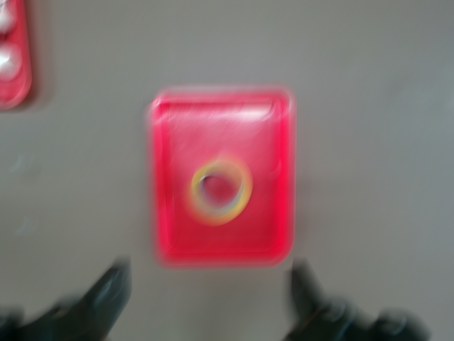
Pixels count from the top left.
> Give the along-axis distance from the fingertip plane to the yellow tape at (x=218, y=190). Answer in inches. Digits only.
15.3
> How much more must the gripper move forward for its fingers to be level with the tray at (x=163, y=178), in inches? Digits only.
14.7
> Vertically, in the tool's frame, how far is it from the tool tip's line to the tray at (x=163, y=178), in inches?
up 0.1
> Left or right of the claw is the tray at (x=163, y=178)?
left
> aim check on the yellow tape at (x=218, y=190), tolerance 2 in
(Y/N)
Y.
